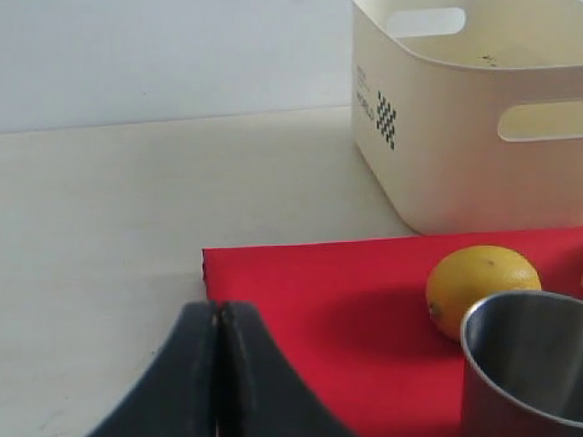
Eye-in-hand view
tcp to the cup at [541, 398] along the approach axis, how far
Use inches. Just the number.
5.6

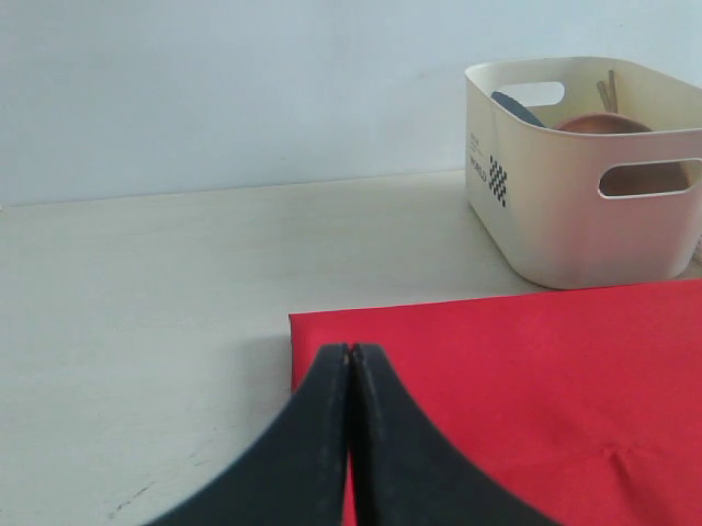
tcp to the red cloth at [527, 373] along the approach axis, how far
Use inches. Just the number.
8.3

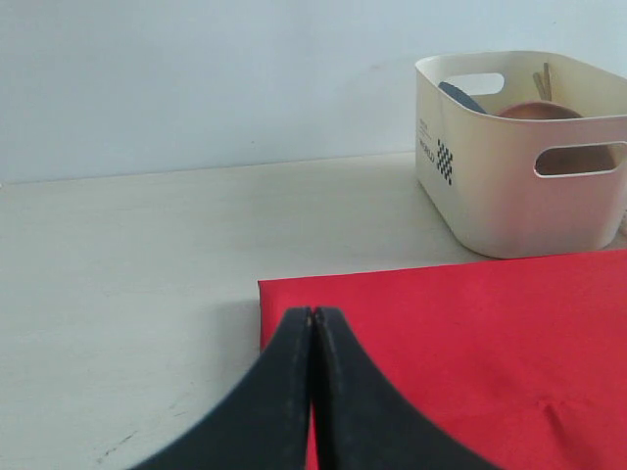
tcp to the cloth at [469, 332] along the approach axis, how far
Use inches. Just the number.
8.3

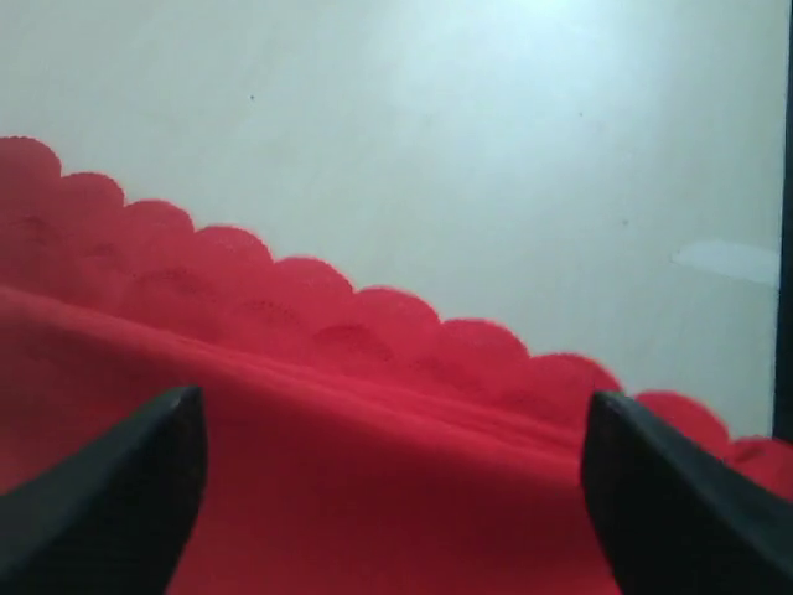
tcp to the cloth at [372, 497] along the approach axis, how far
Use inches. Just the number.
2.8

